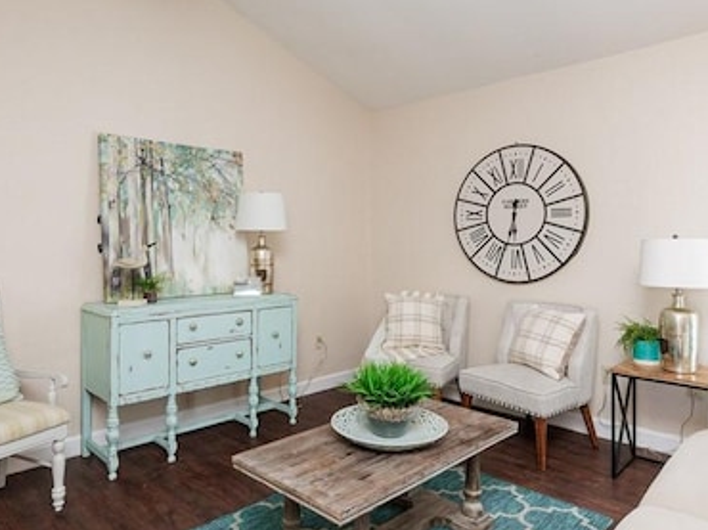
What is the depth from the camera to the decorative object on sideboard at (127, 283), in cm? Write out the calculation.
Edges: (127, 256), (127, 305)
Real size across the view ≈ 28.3 cm
Apparent size = 305 - 256 = 49 px
Focal length ≈ 550 px
Depth = focal length * real size / apparent size = 550 * 28.3 / 49 = 317.7 cm
